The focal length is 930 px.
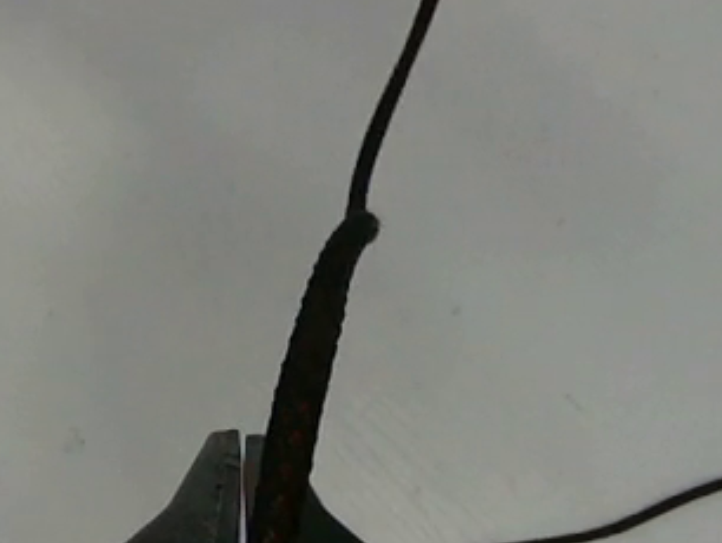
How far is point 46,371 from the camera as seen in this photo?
368mm

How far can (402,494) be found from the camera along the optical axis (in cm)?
37.6

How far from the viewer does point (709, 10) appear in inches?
18.64

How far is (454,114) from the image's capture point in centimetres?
43.4

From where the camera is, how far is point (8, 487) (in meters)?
0.35

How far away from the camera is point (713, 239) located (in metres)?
0.43

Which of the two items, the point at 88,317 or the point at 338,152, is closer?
the point at 88,317

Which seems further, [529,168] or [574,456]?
[529,168]

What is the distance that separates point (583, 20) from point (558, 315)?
0.488 feet

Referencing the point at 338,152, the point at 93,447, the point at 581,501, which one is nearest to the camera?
the point at 93,447

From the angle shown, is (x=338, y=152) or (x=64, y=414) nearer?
(x=64, y=414)

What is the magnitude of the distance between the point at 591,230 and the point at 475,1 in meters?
0.12

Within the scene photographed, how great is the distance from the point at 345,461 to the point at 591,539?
0.10 metres

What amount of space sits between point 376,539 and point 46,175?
0.681ft

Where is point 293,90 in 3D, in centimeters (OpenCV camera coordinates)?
(-3.2, -8.2, 42.5)

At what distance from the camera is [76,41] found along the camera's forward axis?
416 millimetres

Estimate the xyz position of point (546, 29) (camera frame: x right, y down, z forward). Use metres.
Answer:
(0.086, -0.115, 0.456)

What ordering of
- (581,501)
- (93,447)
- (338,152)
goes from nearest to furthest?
(93,447), (581,501), (338,152)

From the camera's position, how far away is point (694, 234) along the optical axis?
434 mm

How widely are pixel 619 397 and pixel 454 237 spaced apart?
97mm

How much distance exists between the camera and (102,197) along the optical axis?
39.5 centimetres

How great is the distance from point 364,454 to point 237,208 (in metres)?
0.12

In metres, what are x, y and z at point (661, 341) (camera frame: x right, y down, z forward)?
(0.127, 0.030, 0.415)
